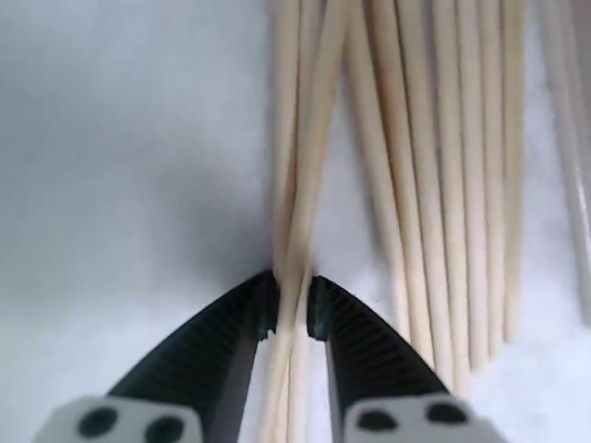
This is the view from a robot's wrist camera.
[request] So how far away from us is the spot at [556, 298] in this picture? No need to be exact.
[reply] 15 centimeters
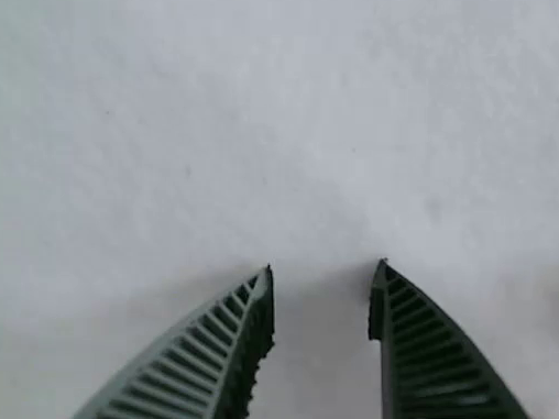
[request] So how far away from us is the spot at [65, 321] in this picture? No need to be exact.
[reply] 14 centimeters
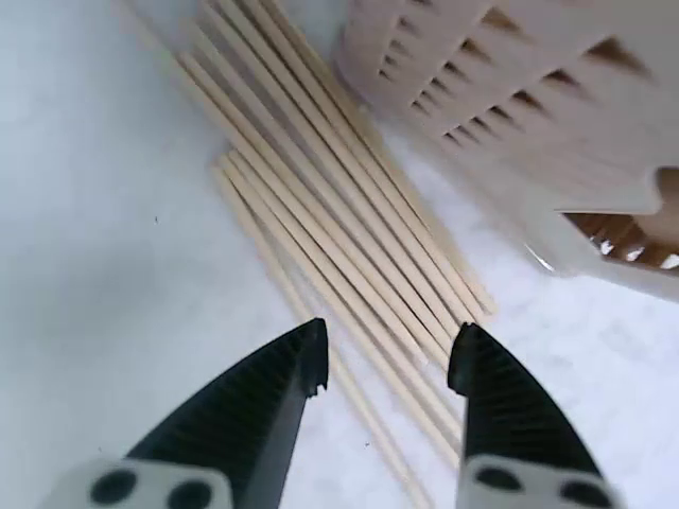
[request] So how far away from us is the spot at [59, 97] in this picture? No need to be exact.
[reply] 20 centimeters
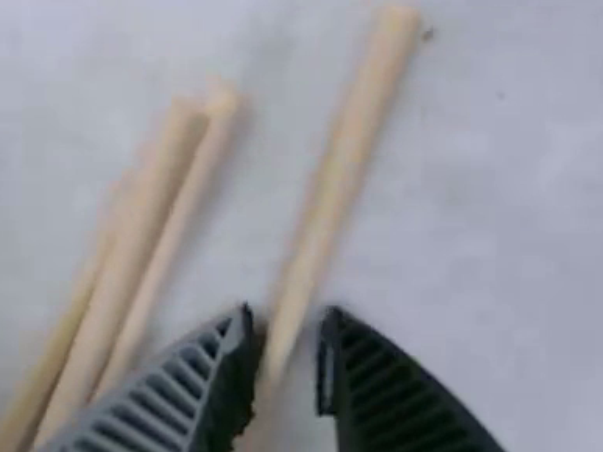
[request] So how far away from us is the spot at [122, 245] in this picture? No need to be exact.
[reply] 13 centimeters
